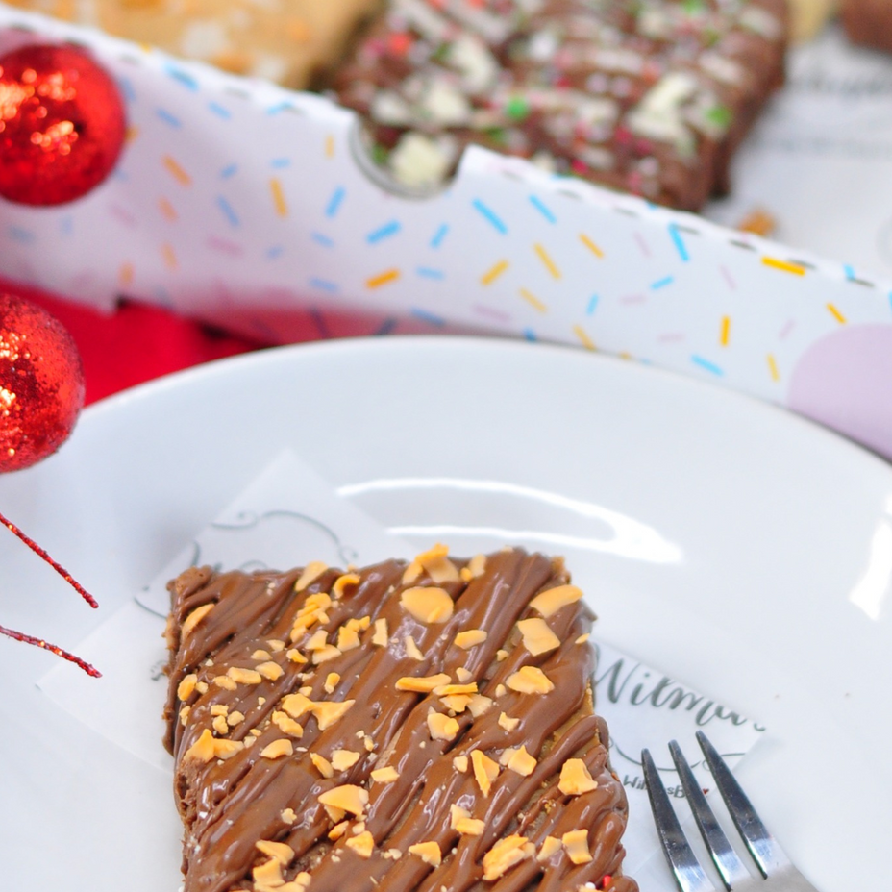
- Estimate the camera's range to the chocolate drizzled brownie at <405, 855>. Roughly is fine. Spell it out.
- Twelve inches
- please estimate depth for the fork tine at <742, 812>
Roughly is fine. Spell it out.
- Twelve inches
